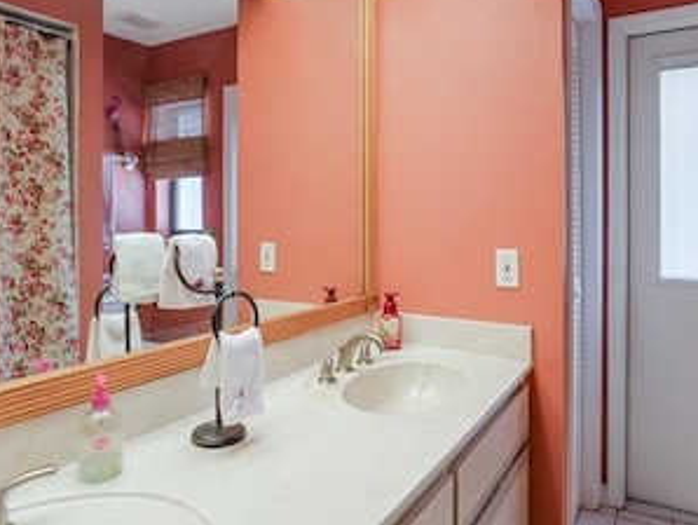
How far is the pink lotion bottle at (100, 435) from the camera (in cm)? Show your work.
Opposite edges: (100, 374), (100, 483)
Actual span ≈ 17.7 cm
Apparent span = 483 − 374 = 109 px
Focal length ≈ 520 px
Depth = focal length × actual span ÷ apparent span = 520 × 17.7 ÷ 109 = 84.4 cm
